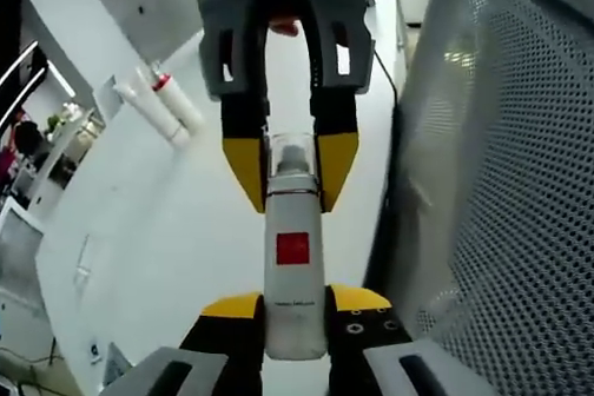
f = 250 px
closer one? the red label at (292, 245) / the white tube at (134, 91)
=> The red label.
